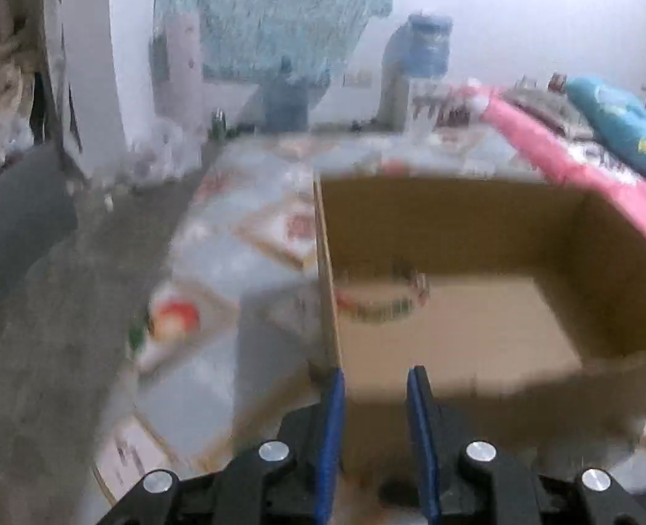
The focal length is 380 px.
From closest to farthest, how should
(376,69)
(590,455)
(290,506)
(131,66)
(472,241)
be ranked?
(290,506), (590,455), (472,241), (131,66), (376,69)

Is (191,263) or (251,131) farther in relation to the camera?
(251,131)

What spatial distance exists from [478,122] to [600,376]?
0.826 meters

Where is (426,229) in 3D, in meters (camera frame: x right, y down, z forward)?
(0.100, -0.033, 0.360)

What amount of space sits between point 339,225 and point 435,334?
13.4 cm

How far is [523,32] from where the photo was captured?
1771 millimetres

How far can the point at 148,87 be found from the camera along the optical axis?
1774 mm

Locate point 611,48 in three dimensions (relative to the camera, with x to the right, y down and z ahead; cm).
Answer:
(192.0, -157.3, 174.5)

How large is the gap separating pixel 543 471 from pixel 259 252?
0.351 meters

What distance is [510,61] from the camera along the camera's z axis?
189.1 cm

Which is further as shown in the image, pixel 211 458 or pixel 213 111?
pixel 213 111

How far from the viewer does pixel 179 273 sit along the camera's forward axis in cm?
39.4

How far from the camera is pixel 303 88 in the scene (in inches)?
79.40

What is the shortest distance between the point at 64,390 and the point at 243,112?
180.3 centimetres

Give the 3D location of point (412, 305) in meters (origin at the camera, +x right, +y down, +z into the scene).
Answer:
(0.084, 0.040, 0.348)

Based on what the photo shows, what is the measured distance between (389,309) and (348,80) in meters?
2.049

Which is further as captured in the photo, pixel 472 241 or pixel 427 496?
pixel 472 241

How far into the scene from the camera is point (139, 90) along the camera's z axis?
1.677 m

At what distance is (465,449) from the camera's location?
6.9 cm

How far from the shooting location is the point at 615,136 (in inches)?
25.89

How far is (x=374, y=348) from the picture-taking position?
0.311 metres

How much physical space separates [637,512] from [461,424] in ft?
0.159

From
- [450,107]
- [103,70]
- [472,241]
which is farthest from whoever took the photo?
[103,70]
